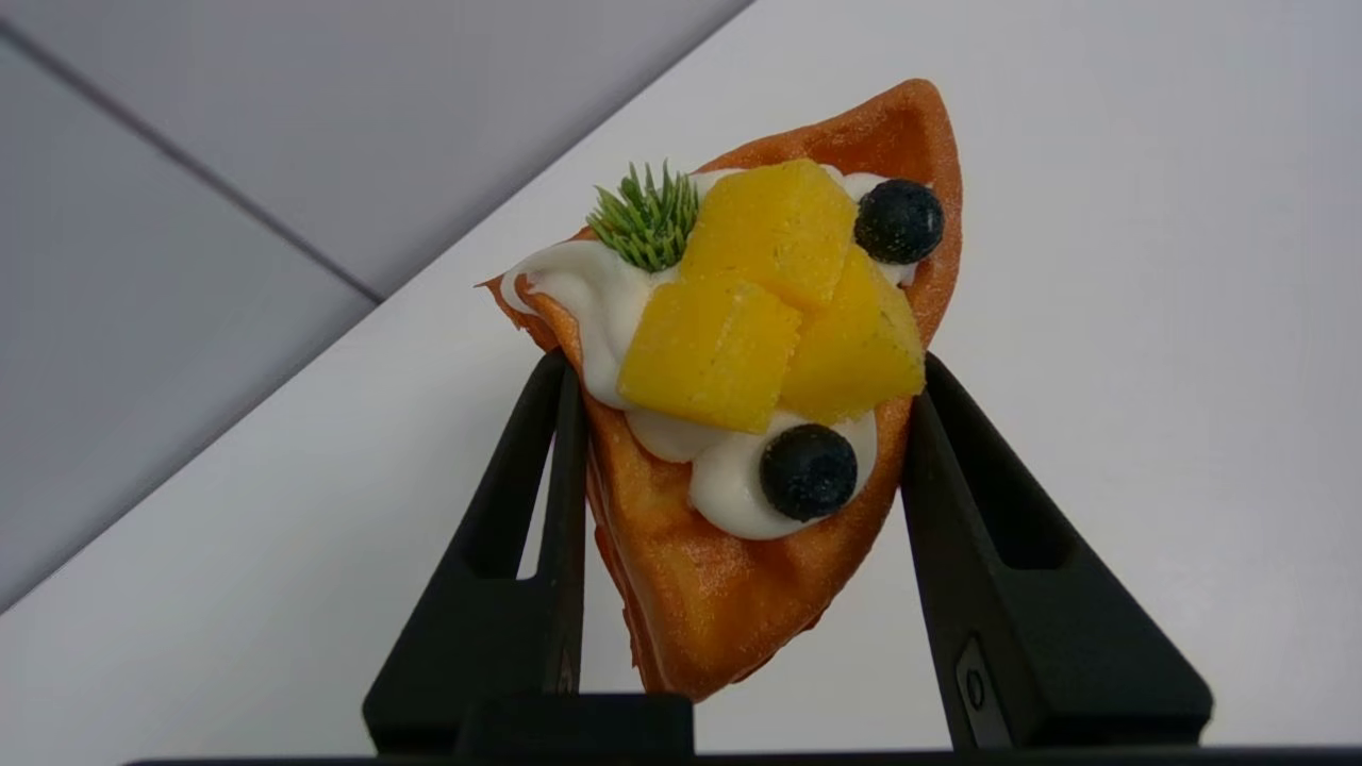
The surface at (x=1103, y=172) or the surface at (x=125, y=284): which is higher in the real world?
the surface at (x=125, y=284)
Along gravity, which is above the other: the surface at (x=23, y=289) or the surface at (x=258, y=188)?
the surface at (x=23, y=289)
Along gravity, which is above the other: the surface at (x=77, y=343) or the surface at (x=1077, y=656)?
the surface at (x=1077, y=656)
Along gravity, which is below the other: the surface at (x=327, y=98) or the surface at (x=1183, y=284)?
the surface at (x=1183, y=284)
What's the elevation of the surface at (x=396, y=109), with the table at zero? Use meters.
0.078 meters
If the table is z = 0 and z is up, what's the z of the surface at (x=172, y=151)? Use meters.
0.114 meters
